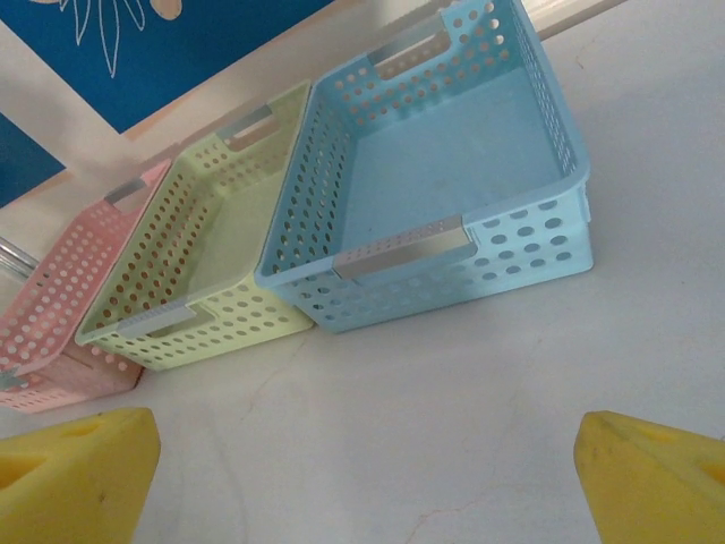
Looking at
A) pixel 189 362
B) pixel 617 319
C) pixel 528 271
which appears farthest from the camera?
pixel 189 362

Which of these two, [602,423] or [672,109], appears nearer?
[602,423]

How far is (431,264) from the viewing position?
10.37 inches

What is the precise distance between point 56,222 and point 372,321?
700mm

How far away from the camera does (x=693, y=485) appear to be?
0.06 meters

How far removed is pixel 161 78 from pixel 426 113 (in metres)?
0.34

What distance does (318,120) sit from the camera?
1.460ft

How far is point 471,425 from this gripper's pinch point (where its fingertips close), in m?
0.17

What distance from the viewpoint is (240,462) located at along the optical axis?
1.025 feet

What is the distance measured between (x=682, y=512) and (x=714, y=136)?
30.8 centimetres

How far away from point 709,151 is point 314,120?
31.7 cm

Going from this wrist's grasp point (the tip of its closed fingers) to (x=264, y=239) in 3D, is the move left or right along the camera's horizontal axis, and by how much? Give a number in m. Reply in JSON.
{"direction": "left", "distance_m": 0.069}

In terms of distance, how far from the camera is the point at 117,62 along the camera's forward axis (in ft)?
1.78

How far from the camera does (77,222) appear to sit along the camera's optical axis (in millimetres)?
634

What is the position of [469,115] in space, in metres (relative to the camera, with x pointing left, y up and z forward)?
(-0.106, 0.153, 0.431)

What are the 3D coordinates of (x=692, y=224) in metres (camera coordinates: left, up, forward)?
(-0.192, 0.027, 0.254)

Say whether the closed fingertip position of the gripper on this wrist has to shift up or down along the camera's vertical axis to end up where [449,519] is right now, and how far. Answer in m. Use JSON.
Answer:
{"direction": "down", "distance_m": 0.091}

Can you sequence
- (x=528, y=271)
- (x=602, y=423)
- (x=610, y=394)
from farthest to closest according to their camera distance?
(x=528, y=271)
(x=610, y=394)
(x=602, y=423)

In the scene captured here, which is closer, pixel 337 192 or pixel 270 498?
pixel 270 498

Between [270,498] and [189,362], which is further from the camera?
[189,362]

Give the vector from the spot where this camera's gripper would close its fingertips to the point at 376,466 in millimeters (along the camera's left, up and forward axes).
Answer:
(-8, -80, 166)

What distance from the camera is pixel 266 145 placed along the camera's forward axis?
21.38 inches

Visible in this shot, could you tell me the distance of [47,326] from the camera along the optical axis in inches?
22.05

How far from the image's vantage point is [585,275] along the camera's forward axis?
268 mm

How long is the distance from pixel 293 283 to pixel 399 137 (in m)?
0.25

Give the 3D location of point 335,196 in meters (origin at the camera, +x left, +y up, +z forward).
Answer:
(0.024, 0.073, 0.430)

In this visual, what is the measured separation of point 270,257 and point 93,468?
24.1 centimetres
